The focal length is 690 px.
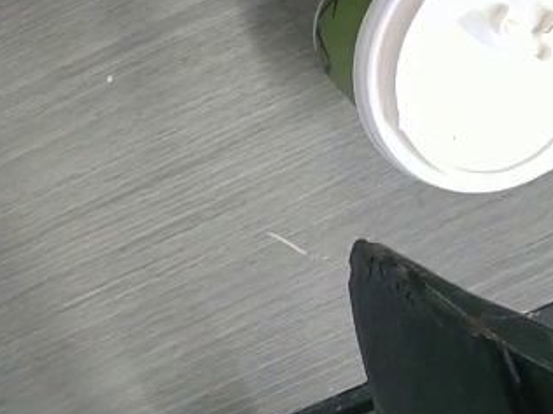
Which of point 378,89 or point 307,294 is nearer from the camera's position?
point 378,89

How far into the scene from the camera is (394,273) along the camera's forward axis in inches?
4.90

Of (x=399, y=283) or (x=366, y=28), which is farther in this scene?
(x=366, y=28)

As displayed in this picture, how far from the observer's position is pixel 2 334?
349 mm

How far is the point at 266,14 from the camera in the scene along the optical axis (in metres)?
0.322

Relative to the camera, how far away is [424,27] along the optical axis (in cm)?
21.5

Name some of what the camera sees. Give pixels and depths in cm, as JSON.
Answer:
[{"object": "white lid", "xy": [497, 55], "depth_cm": 22.5}]

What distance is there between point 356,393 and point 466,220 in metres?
0.116

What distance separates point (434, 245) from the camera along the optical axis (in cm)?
38.6

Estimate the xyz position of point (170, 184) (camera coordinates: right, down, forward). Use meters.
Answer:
(-0.053, -0.011, 0.341)

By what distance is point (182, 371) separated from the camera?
380 mm

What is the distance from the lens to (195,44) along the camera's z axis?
1.049 ft

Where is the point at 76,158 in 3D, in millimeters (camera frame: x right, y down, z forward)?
(-98, -24, 326)

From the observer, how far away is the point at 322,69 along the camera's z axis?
1.097ft

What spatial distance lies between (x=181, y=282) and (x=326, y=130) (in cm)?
10.9

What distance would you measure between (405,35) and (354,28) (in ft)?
0.106

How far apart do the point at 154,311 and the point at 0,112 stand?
13.1 cm

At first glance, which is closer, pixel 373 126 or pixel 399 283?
pixel 399 283
